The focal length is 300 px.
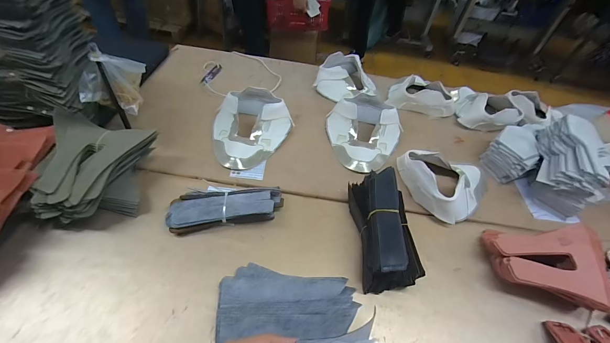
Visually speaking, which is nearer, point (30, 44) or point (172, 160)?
point (30, 44)

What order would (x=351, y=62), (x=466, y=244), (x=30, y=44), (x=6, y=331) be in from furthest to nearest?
(x=351, y=62)
(x=466, y=244)
(x=30, y=44)
(x=6, y=331)

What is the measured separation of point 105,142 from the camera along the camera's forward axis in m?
0.553

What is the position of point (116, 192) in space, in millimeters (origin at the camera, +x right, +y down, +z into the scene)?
(-344, 39, 541)

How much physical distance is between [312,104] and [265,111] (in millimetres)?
178

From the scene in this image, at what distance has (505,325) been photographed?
49.8 cm

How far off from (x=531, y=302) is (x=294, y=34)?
1.929 metres

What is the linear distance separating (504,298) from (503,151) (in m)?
0.324

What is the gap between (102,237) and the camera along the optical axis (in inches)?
20.43

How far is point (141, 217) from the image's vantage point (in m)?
0.552

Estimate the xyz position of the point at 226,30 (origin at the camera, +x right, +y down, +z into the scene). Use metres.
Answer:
(-0.591, -1.062, 2.241)

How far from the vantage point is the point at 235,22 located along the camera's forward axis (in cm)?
218.7

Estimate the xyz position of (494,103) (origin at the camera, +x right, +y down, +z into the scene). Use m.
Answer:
(0.526, -0.189, 0.822)

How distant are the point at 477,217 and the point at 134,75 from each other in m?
0.802

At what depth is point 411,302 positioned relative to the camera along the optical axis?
50.2 centimetres

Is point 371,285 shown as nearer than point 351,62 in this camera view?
Yes

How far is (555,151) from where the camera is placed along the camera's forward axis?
0.644 metres

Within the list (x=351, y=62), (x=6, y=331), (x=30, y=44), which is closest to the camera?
(x=6, y=331)

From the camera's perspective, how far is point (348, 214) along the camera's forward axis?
1.957 ft

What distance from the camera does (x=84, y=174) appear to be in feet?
1.664

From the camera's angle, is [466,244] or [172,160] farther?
[172,160]

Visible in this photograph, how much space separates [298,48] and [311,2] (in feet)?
1.046

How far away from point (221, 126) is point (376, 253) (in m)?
0.451
